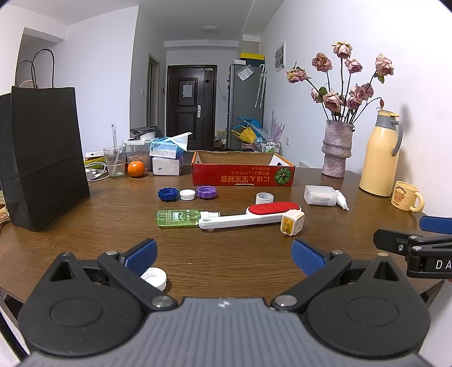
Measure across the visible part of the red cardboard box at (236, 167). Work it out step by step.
True size ≈ 32.4 cm
Endpoints: (192, 167), (294, 169)
Size in the image = √((294 − 192)² + (169 − 167)²) = 102 px
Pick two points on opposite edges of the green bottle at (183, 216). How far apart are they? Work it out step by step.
True size ≈ 11.0 cm
Endpoints: (156, 218), (211, 216)
Size in the image = √((211 − 156)² + (218 − 216)²) = 55 px
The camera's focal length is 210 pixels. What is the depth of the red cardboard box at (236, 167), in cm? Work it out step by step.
Distance from the camera = focal length × true size ÷ size in the image = 210 × 32.4 ÷ 102 = 66.7 cm
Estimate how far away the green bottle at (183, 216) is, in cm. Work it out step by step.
Distance from the camera = focal length × true size ÷ size in the image = 210 × 11.0 ÷ 55 = 42.0 cm
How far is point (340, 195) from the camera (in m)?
0.54
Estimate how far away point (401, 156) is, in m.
0.66
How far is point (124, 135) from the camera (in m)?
2.72
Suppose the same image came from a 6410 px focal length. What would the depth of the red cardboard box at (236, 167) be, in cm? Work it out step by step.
Distance from the camera = focal length × true size ÷ size in the image = 6410 × 32.4 ÷ 102 = 2036.1 cm
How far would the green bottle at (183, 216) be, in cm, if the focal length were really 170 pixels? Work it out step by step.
Distance from the camera = focal length × true size ÷ size in the image = 170 × 11.0 ÷ 55 = 34.0 cm
